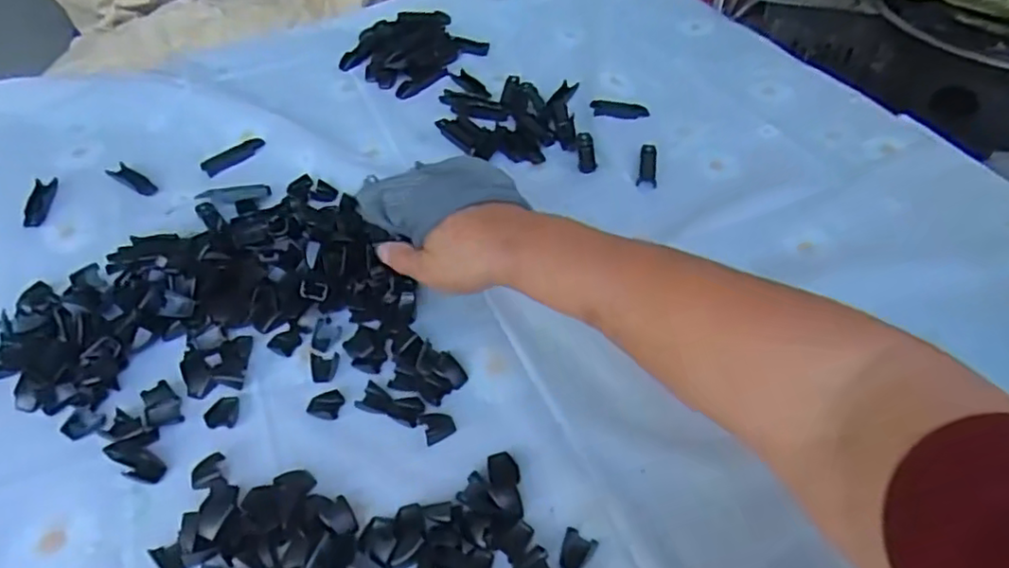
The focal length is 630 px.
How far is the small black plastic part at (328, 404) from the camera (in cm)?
43.6
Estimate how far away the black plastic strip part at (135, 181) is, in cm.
61.7
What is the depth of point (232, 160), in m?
0.633
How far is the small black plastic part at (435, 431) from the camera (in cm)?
42.0
